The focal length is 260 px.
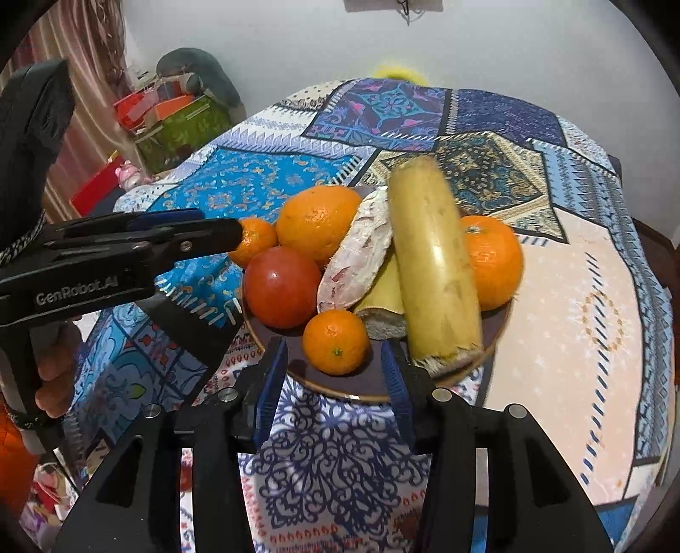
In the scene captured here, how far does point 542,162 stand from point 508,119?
97 millimetres

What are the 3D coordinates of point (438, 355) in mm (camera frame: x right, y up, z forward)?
(45, -31, 102)

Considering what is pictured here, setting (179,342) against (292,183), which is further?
(292,183)

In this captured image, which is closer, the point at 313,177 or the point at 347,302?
the point at 347,302

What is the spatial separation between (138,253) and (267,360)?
6.2 cm

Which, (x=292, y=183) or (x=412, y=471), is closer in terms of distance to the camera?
(x=412, y=471)

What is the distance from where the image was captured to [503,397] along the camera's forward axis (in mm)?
123

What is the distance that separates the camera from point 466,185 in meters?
0.244

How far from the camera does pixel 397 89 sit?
0.389m

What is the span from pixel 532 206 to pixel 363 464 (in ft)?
0.957

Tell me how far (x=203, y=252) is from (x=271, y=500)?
14.3 centimetres

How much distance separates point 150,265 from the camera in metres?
0.081

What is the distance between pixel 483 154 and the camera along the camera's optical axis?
25.6 centimetres

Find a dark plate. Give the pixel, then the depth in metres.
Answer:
(361, 383), 0.131 metres

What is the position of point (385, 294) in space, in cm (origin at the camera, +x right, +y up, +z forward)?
(2.8, -0.6, 13.7)

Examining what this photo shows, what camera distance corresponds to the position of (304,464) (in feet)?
0.402

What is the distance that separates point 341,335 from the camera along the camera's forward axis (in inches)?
4.92

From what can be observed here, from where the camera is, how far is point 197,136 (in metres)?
1.141

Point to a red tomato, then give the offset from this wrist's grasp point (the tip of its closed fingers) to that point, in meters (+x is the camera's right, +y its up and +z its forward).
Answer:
[282, 291], offset (-0.028, 0.031, 0.013)
